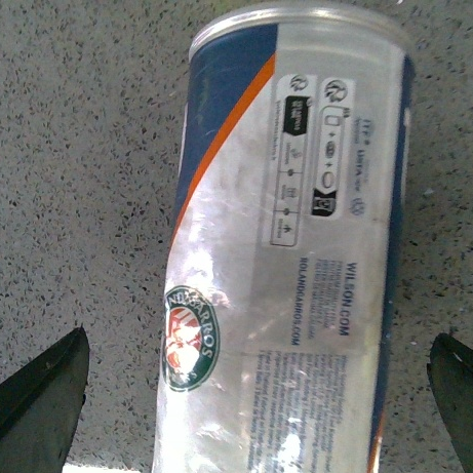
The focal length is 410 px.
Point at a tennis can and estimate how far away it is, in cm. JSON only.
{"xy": [300, 258], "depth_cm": 9.3}
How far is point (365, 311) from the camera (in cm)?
9.3
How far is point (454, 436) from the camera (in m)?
0.091
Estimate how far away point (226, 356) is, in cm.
9.6
